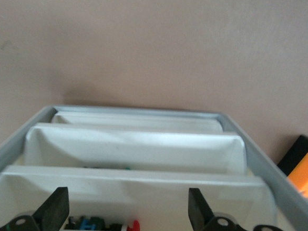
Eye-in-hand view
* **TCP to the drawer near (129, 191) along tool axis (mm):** 31
